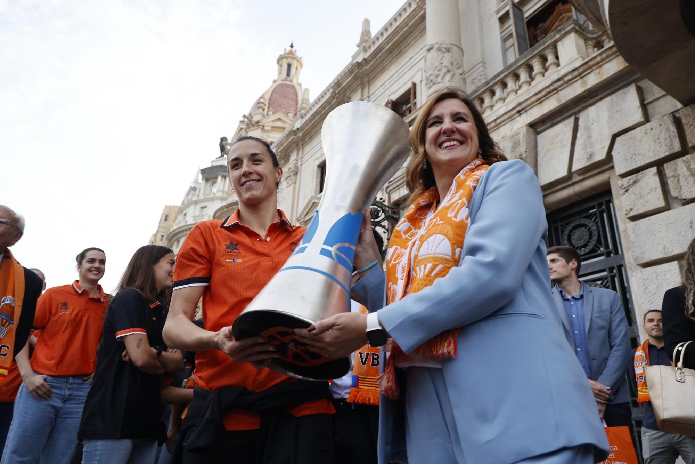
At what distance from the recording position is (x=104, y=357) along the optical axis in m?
2.89

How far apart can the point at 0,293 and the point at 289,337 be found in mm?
2865

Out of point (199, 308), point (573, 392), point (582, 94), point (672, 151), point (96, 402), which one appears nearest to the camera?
point (573, 392)

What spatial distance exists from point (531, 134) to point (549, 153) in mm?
420

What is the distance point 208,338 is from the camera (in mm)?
1589

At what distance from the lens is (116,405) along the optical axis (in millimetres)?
2705

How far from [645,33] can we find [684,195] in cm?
165

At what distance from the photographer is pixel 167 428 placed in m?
4.24

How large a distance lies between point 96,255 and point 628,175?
18.1 ft

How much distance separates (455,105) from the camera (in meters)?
1.79

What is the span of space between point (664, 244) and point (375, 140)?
4.32 metres

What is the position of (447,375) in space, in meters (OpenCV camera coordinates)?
(0.25, 0.36, 1.22)

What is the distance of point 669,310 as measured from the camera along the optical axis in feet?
8.36

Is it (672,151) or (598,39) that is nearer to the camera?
(672,151)

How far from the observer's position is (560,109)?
6.26m

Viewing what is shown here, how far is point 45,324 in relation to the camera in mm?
3910

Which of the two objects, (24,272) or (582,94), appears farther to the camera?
(582,94)

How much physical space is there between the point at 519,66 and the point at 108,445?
6.81 metres

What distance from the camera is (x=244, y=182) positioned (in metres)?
2.16

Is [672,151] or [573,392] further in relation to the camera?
[672,151]

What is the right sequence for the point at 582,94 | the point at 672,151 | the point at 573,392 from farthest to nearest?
the point at 582,94 → the point at 672,151 → the point at 573,392

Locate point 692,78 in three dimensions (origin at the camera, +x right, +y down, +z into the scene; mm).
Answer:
(3324, -1480, 4680)

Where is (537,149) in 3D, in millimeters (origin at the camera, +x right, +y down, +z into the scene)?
(2546, -1106, 6516)
